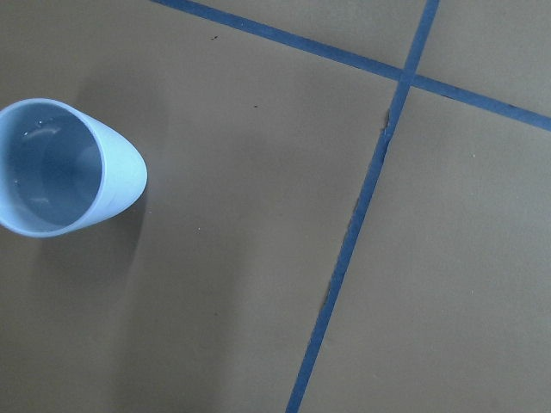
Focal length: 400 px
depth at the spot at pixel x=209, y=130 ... 32.7 centimeters
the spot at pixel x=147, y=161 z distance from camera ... 32.9 centimeters
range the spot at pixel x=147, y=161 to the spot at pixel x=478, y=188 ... 27.2 centimeters
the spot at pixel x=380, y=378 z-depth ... 33.3 centimeters
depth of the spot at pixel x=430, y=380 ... 33.2 centimeters
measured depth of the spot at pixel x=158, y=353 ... 33.5 centimeters
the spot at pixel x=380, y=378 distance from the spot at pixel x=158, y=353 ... 18.8 centimeters
